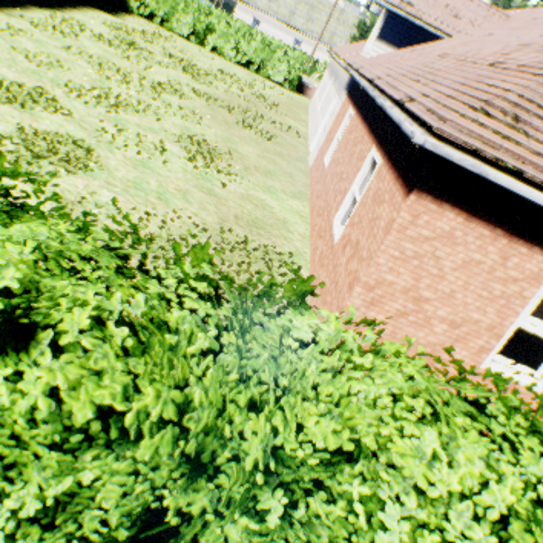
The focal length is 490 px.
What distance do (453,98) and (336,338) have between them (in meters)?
4.54

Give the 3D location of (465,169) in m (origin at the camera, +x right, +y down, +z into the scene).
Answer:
(2.07, -1.10, 5.07)

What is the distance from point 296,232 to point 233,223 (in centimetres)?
166

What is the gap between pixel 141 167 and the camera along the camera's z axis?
33.0 ft

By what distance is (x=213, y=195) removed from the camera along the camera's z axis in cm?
1048

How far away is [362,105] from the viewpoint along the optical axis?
443 inches

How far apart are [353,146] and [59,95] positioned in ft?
23.1

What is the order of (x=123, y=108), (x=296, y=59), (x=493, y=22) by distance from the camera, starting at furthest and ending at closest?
1. (x=296, y=59)
2. (x=493, y=22)
3. (x=123, y=108)

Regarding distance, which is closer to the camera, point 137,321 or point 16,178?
point 137,321

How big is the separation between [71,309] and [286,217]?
29.7 feet

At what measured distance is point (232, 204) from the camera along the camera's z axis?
34.4ft

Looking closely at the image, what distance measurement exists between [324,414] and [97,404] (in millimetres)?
1118

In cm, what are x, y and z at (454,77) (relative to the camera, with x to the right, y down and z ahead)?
(295, -314, 758)

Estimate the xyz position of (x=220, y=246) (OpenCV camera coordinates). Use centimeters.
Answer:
(-88, -47, 861)

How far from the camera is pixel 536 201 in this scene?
513 cm

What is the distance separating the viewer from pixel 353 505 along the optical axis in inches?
102

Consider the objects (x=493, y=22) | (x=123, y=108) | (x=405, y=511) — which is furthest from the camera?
(x=493, y=22)

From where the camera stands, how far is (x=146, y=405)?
2.20 meters

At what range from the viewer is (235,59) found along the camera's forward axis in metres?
31.2

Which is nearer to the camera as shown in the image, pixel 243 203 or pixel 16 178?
pixel 16 178

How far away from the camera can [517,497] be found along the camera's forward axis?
9.05 feet

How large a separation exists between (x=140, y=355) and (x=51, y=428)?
0.55 meters

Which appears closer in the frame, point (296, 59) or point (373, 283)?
point (373, 283)
